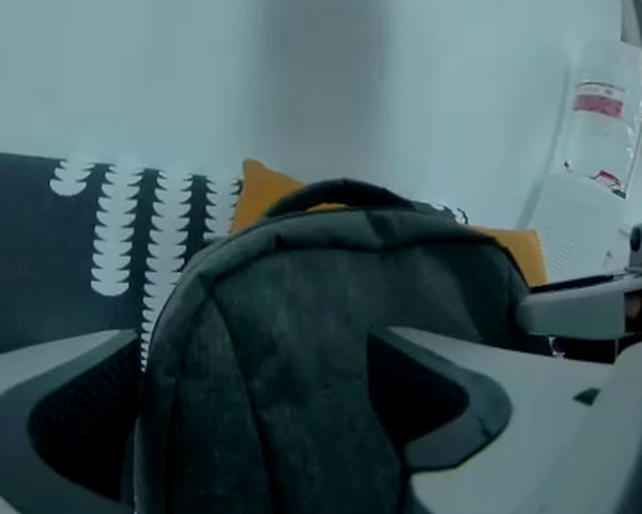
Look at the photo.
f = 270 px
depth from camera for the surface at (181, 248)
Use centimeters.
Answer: About 30.9 cm
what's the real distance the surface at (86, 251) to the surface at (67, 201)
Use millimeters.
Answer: About 68 mm
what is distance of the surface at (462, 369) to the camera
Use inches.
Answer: About 2.4 in
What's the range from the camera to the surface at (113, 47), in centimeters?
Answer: About 20.5 cm
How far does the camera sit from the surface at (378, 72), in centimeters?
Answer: About 39.1 cm
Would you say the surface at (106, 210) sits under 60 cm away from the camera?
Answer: Yes
